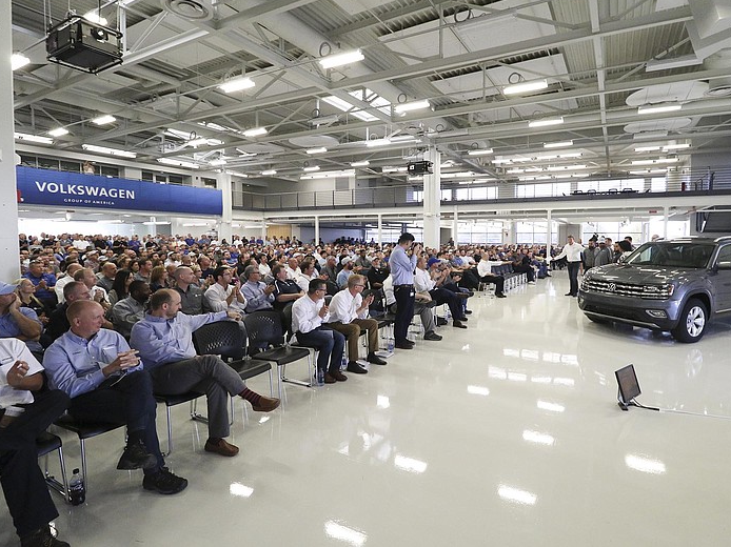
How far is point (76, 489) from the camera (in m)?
2.506
